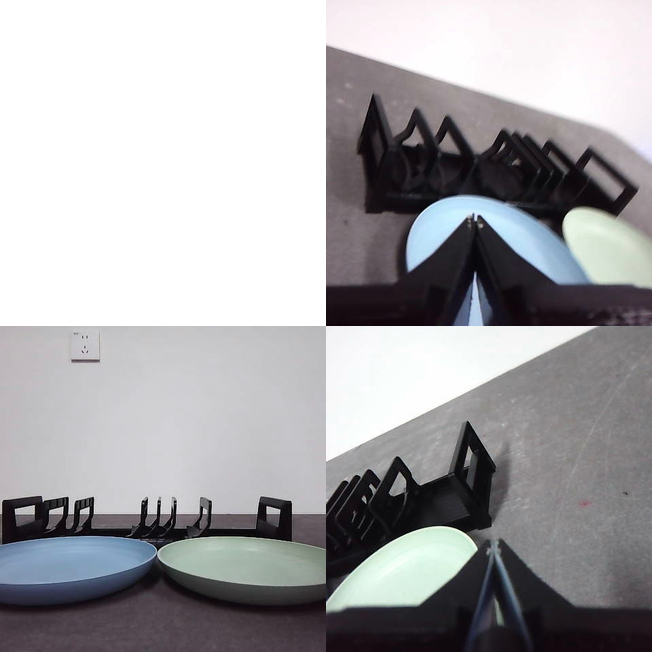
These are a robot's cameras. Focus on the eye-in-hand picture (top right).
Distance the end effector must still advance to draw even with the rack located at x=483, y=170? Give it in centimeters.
29.2 centimeters
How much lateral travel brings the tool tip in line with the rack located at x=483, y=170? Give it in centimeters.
1.2 centimeters to the right
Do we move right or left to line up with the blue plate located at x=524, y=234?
right
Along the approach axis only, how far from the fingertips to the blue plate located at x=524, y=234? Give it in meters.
0.203 meters
